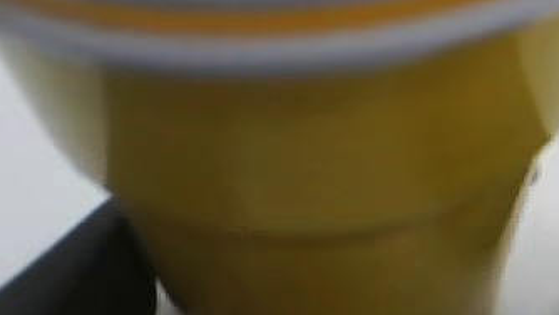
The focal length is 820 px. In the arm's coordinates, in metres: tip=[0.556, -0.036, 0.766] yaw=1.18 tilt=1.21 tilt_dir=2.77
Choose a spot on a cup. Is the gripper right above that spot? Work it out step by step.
Cup: at (327, 138)
Spot straight below the gripper: (374, 304)
Error right in the image ~ -0.002 m
Error up in the image ~ -0.022 m (measured parallel to the ground, though from here the point appears above the landing spot)
Image right, in the arm's axes = (cos(yaw), sin(yaw)) = (cos(1.18), sin(1.18)) = (0.381, 0.925)
Image up, in the arm's axes = (-sin(yaw), cos(yaw)) = (-0.925, 0.381)
Move = error right * image right + error up * image up = -0.002 * (0.381, 0.925) + (-0.022) * (-0.925, 0.381) = (0.020, -0.010) m
Goal = tip + move = (0.556, -0.036) + (0.020, -0.010) = (0.576, -0.046) m
Length of the move = sqrt(0.020**2 + (-0.010)**2) = 0.022 m
Lined up (within 0.02 m)? 0.022 >= 0.02, so no
